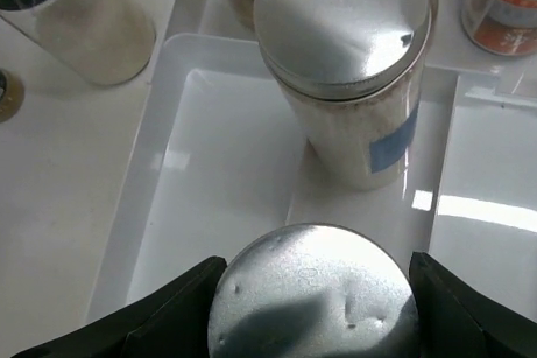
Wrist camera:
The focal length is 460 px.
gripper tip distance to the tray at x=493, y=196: 6.5 inches.
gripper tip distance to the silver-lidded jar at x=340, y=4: 3.3 inches.
